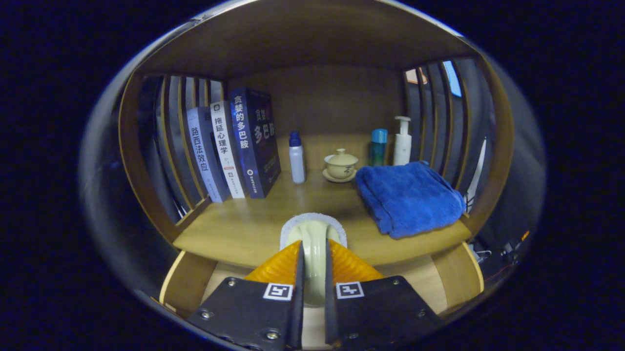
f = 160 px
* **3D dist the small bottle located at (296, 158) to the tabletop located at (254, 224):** 199mm.
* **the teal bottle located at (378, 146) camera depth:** 365mm.
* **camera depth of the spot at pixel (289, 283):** 73mm.
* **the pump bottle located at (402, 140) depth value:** 356mm.
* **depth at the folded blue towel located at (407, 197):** 218mm.
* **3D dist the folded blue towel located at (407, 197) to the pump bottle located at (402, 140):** 219mm.
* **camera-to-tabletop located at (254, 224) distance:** 264mm.
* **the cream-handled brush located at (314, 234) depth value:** 140mm.
